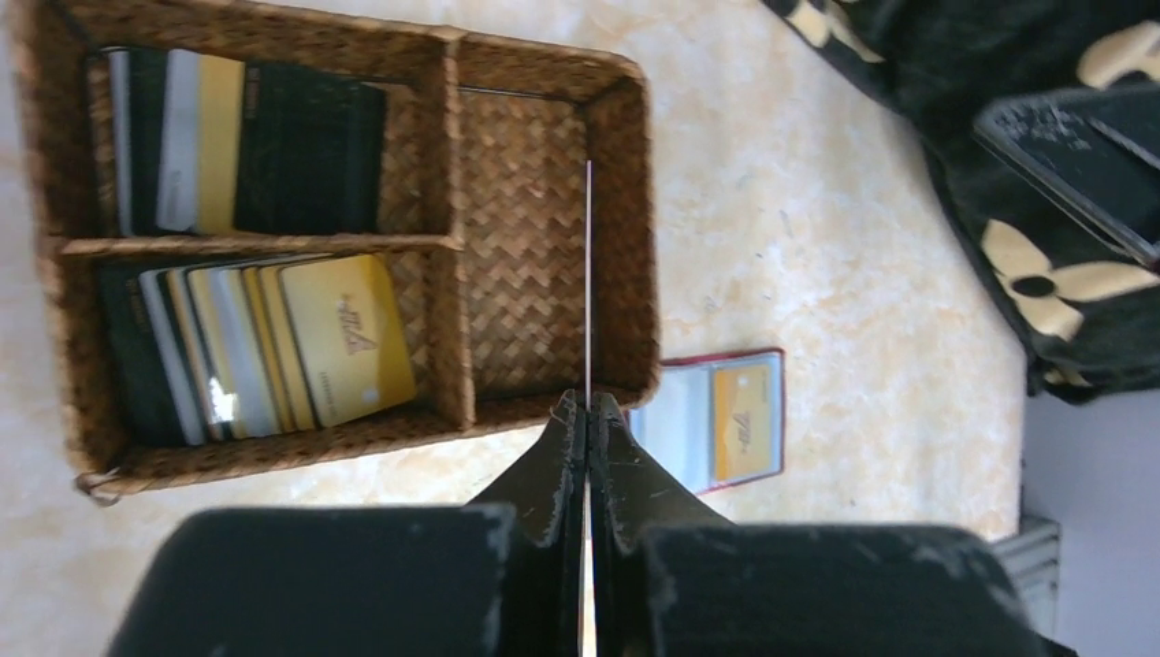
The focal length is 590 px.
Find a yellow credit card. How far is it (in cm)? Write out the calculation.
Position in the image: (335, 290)
Edge pixels: (298, 348), (401, 324)
Span in pixels = sqrt((401 - 298)^2 + (348 - 324)^2) = 106 px
Physical span ≈ 5.4 cm
Depth = focal length * physical span / span in pixels = 590 * 5.4 / 106 = 30.1 cm
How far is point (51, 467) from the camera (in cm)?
27.1
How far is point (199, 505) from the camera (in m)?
0.299
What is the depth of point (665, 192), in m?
0.420
